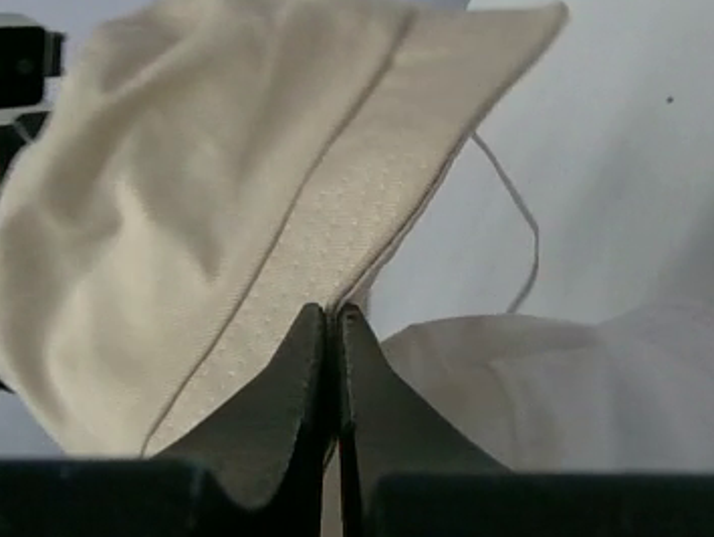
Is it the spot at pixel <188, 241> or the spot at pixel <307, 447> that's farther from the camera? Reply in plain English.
Between the spot at pixel <188, 241> and the spot at pixel <307, 447>, the more distant from the lens is the spot at pixel <188, 241>.
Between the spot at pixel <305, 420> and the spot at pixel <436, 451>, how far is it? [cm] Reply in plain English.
The segment joining the spot at pixel <436, 451> and the spot at pixel <305, 420> has a length of 1.7 centimeters.
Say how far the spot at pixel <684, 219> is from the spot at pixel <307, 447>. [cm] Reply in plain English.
The segment joining the spot at pixel <684, 219> and the spot at pixel <307, 447> has a length of 46.1 centimeters.
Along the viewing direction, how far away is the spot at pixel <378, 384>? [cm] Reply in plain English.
The camera sees the spot at pixel <378, 384> at a depth of 10.2 centimeters.
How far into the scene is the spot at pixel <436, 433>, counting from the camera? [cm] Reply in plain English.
From the viewpoint of this photo, the spot at pixel <436, 433> is 8.8 centimeters away.
